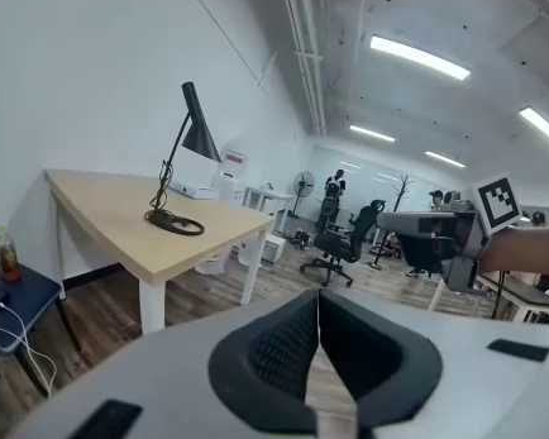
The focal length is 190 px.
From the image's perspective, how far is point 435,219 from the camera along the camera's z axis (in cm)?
18.3

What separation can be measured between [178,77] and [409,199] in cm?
556.6

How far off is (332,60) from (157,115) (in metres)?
3.706

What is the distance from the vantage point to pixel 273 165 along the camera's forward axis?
12.653 feet

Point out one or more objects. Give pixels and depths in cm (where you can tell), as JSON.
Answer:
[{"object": "black desk lamp", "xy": [189, 134], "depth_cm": 59.8}, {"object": "light wooden desk", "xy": [120, 220]}]

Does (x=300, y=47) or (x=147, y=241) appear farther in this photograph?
(x=300, y=47)

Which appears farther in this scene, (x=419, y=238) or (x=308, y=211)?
(x=308, y=211)

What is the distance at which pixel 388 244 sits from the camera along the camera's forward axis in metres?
3.808

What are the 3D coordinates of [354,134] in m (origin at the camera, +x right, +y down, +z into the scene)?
(2.216, -2.381, 4.673)

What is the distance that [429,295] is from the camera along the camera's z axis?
222.6 cm

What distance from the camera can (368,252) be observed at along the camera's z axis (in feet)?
12.325

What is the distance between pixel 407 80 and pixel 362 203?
331.2cm

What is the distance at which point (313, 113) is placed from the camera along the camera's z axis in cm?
389.3

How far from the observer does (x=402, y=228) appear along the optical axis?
0.209 metres

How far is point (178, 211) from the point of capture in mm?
880

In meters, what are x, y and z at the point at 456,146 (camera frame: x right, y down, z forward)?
(5.044, -1.958, 3.589)

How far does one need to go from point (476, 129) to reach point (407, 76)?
233.9 centimetres
